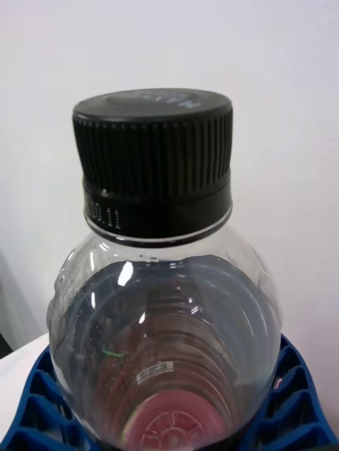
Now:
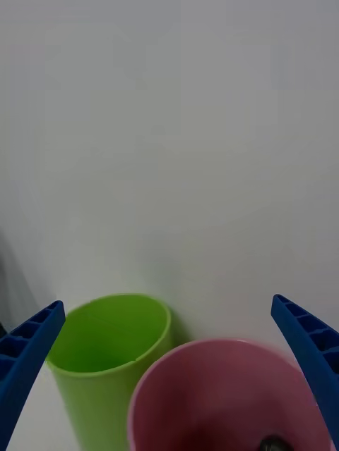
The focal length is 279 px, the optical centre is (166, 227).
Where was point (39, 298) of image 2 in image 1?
[34, 314]
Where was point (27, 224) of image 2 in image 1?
[16, 240]
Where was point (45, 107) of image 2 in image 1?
[25, 124]
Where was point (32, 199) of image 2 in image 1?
[19, 215]
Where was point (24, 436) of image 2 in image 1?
out of view
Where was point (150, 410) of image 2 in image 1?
out of view
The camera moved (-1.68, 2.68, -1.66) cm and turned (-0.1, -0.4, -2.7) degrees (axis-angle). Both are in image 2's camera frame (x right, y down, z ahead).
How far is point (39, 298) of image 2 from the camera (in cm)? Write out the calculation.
In image 1: (34, 314)
Lens distortion: small
Corrected for the turn = (34, 314) rotated by (0.1, 0.4, 2.7) degrees = (33, 307)
Parallax in y = 307 - 298 = 9 px, too small to triangulate
Depth by eye ~ 96.5 cm
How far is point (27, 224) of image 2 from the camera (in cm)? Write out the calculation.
In image 1: (16, 240)
Lens distortion: small
Corrected for the turn = (16, 240) rotated by (0.1, 0.4, 2.7) degrees = (18, 232)
Parallax in x = 18 - 27 = -9 px, too small to triangulate
Depth by eye ~ 84.9 cm
